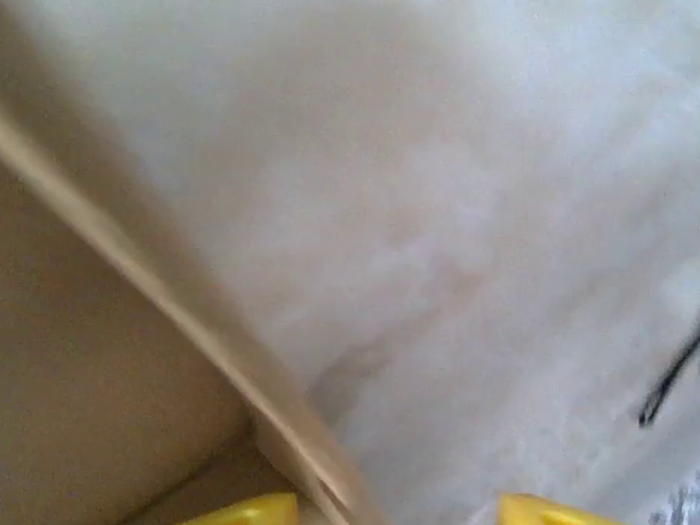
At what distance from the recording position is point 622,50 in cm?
14.9

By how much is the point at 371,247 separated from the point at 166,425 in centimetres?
6.4

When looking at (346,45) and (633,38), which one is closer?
(346,45)

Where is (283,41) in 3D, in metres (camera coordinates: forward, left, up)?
(0.100, 0.011, 0.036)

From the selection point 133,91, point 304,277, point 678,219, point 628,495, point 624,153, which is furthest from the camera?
point 628,495

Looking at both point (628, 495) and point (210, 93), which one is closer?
point (210, 93)

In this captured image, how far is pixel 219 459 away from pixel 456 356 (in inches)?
3.36

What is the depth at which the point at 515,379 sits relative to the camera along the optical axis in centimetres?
23.8

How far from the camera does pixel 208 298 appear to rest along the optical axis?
124 mm

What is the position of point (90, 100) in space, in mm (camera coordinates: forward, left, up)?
(90, 38, 23)

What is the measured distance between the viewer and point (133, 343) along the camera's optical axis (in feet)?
0.39

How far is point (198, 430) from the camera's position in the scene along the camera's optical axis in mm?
145

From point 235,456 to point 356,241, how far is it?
0.07 m

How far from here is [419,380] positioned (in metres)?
0.19

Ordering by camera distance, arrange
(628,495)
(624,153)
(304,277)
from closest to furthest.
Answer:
(304,277) < (624,153) < (628,495)

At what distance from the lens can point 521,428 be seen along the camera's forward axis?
0.907ft

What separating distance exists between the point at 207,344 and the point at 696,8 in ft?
0.50

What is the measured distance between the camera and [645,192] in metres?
0.20

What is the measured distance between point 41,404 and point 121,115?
6.0 centimetres

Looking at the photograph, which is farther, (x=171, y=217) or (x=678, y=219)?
(x=678, y=219)

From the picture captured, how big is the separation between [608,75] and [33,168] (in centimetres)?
13.4

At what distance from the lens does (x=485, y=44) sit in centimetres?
12.4

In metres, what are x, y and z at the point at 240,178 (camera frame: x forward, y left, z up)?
(0.112, 0.020, 0.015)
